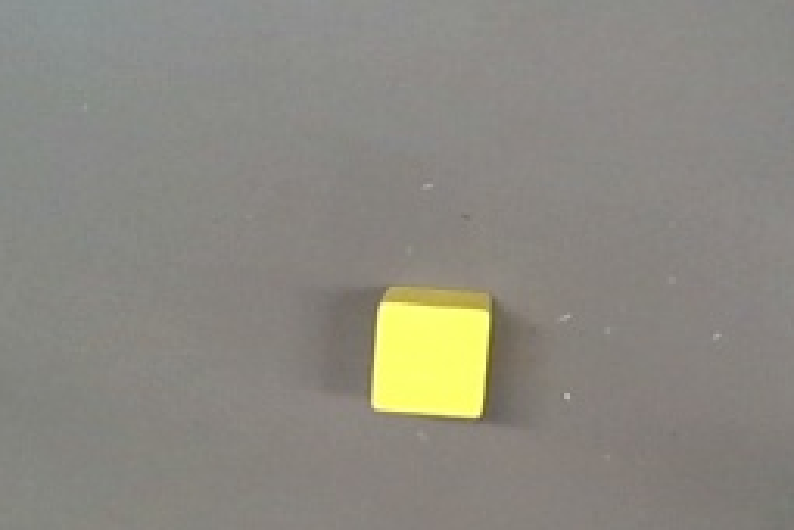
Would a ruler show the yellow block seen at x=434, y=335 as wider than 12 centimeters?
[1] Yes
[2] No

[2] No

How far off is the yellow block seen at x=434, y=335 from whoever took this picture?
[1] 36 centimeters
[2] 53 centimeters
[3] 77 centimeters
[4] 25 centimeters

[2] 53 centimeters

